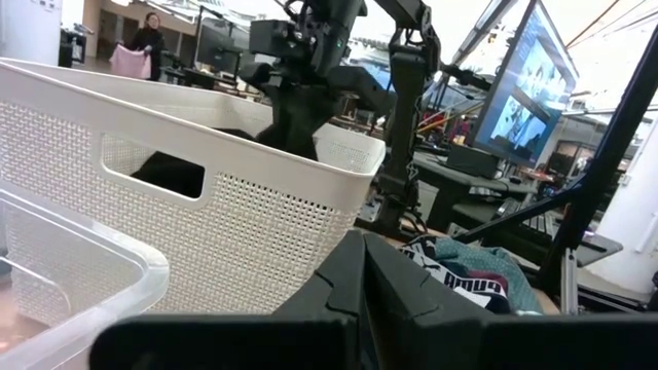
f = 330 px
<question>Along the image's horizontal axis, which side of the jaws does the basket at pixel (257,206) fall on?</question>
<answer>left</answer>
<question>Would reaching the peak at pixel (298,113) require the gripper fingertips to move farther than 20 in in a straight line? Write 1 for yes and 0 for no.</question>
<answer>0</answer>
<question>The peak at pixel (298,113) won't move. To reach it, does the basket at pixel (257,206) go up or down in the image?</question>
<answer>up</answer>
<question>Moving forward 8.4 in, would the gripper's fingertips go farther than the basket at pixel (257,206)? Write 1 for yes and 0 for no.</question>
<answer>1</answer>
